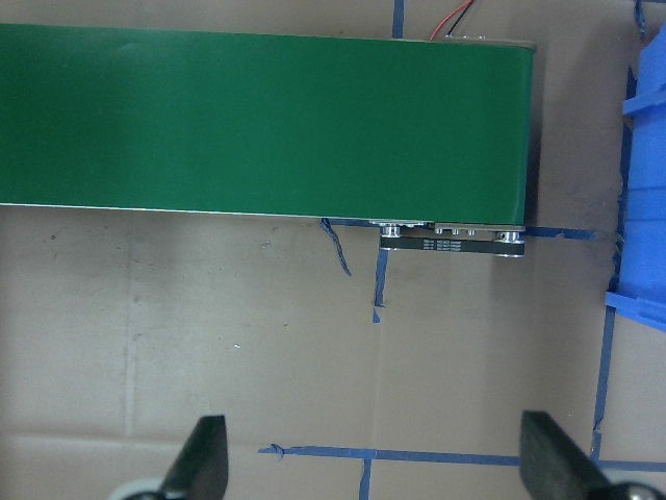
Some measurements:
The surface at x=651, y=478 has a depth from the camera of 51 cm.
In camera coordinates, the surface at x=285, y=166 has a depth of 41 cm.
The camera is separated from the surface at x=471, y=221 by 41 cm.
Going straight from the surface at x=406, y=378 to the surface at x=552, y=310 covers 16 cm.
Looking through the camera, the surface at x=127, y=51 is about 40 cm away.
Of the surface at x=485, y=221 and the surface at x=406, y=378, the one with the larger depth is the surface at x=406, y=378.
In camera coordinates, the surface at x=552, y=310 has a depth of 49 cm.
